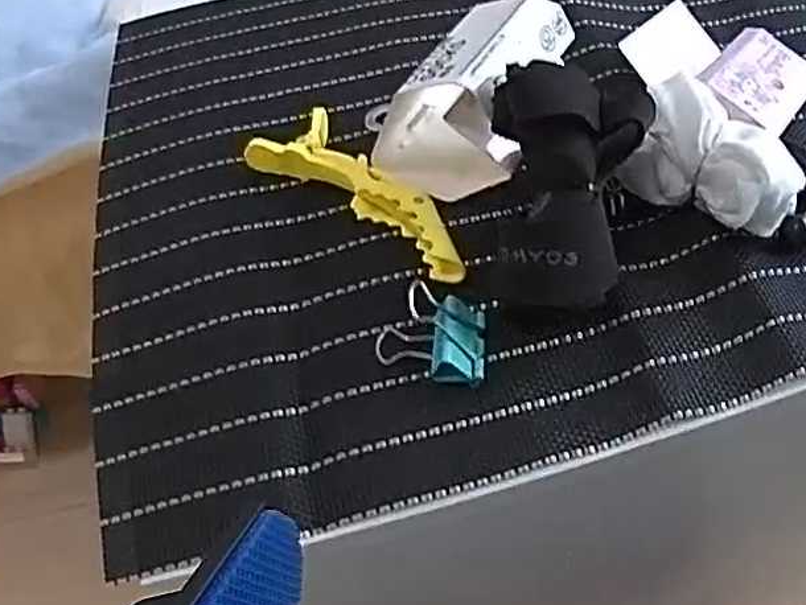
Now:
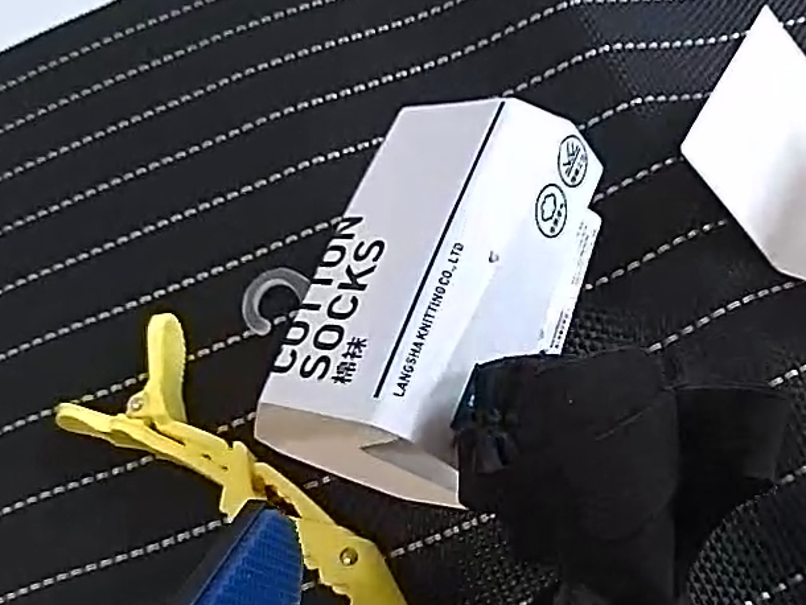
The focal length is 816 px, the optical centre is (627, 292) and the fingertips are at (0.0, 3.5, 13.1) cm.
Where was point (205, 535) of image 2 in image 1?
[336, 213]
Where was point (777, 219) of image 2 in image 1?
[667, 83]
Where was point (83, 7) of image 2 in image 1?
out of view
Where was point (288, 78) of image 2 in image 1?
[389, 30]
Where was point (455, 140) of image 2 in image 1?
[497, 13]
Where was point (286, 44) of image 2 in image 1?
[387, 15]
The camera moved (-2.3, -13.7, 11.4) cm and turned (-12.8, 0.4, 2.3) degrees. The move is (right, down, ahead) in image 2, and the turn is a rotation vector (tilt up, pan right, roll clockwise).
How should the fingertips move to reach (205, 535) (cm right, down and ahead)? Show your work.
Match in image 1: (336, 213)
Lens distortion: too large to triangulate
Depth ≈ 15.1 cm
Right of the camera ≈ -9.0 cm
Down from the camera ≈ 5.2 cm
From the fingertips = (right, down, depth) − fingertips = (-9.0, 5.2, 15.1) − (0.0, 3.5, 13.1) = (-9.0, 1.7, 2.0) cm
Between the fingers? no
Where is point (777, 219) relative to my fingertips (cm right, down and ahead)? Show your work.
Match in image 1: (667, 83)
Lens distortion: small
With the camera's turn undone = (667, 83) rotated by (12.8, -0.4, -2.3) degrees = (652, -128)
Disparity in y = -128 − 219 = -347 px
Pixels from centre = -128 − 292 = -420 px
Depth = (focal length × move down − pixels from centre × move ahead) / disparity = (816 × (-13.7) − (-420) × 11.4) / (-347) = (-11179.2 − (-4788)) / (-347) = -6391.2 / (-347) = 18.4 cm
Right of the camera = (x − centre x) × depth / focal length = (777 − 627) × 18.4 / 816 = 3.4 cm
Down from the camera = (y − centre y) × depth / focal length = (219 − 292) × 18.4 / 816 = -1.6 cm
From the fingertips = (right, down, depth) − fingertips = (3.4, -1.6, 18.4) − (0.0, 3.5, 13.1) = (3.4, -5.1, 5.3) cm
Between the fingers? no
